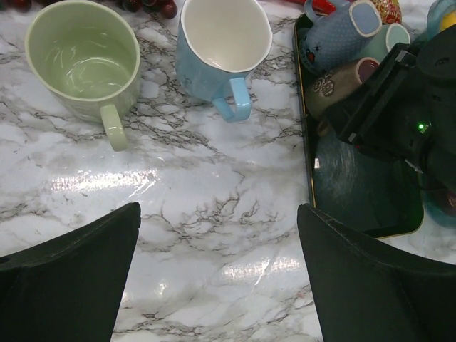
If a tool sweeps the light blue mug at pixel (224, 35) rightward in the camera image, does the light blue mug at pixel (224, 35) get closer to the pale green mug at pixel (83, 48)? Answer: no
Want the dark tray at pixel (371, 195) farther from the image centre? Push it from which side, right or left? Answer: left
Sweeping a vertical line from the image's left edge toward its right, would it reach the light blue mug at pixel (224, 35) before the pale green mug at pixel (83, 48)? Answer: no
